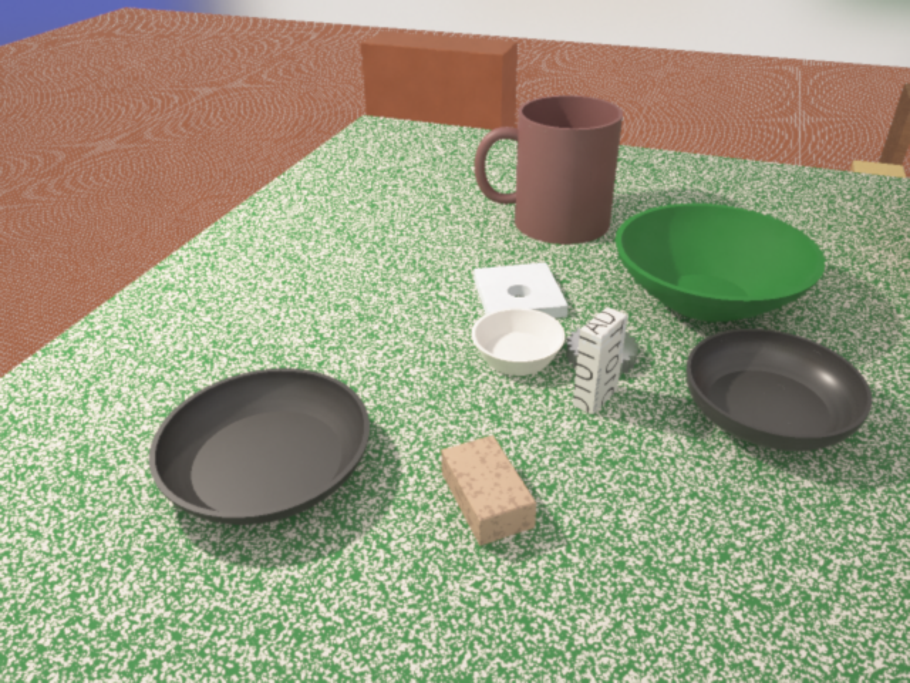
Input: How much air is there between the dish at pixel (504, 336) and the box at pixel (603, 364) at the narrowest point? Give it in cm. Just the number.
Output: 2.8
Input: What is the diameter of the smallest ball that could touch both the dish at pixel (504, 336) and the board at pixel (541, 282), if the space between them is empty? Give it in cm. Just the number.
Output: 1.1
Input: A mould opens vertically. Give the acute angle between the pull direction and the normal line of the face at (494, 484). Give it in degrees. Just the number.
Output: 0
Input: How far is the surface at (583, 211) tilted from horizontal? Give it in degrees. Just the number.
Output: 90
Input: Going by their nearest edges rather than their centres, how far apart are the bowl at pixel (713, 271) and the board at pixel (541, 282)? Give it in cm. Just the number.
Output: 4.9
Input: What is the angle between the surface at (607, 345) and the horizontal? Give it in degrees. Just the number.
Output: 89
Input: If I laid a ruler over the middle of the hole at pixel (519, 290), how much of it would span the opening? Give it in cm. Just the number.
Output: 1.9
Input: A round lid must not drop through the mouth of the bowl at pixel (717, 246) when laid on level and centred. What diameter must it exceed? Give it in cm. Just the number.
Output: 13.6
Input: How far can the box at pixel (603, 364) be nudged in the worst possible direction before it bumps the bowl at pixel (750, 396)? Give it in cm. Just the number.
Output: 3.9
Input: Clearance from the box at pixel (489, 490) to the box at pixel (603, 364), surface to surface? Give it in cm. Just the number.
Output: 7.0
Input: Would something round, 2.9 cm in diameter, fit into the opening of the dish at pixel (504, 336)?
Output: Yes
